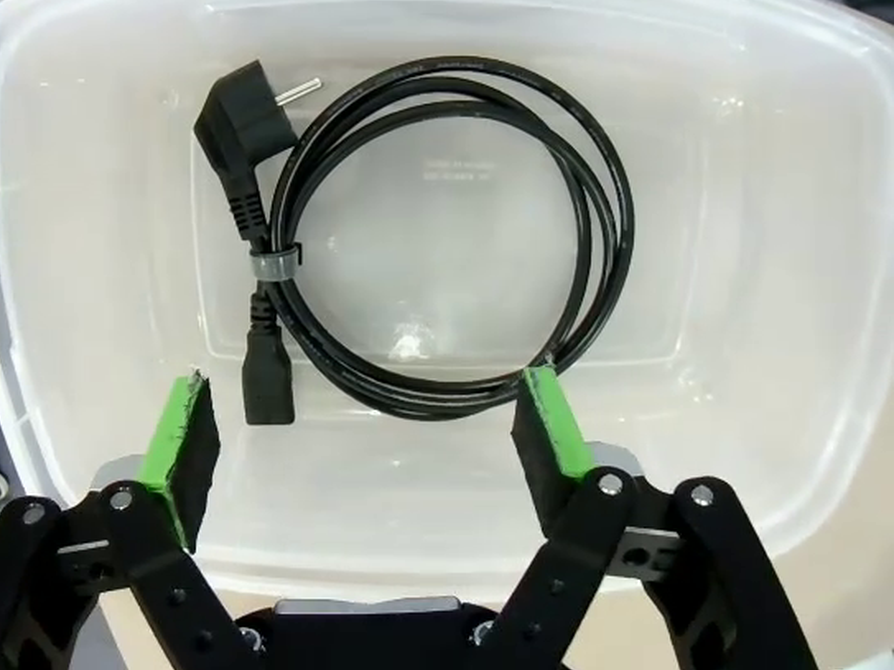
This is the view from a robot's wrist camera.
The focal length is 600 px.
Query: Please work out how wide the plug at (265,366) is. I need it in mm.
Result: approximately 20 millimeters
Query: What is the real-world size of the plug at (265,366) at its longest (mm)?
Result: approximately 61 millimeters
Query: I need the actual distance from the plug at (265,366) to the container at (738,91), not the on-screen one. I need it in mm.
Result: approximately 249 millimeters
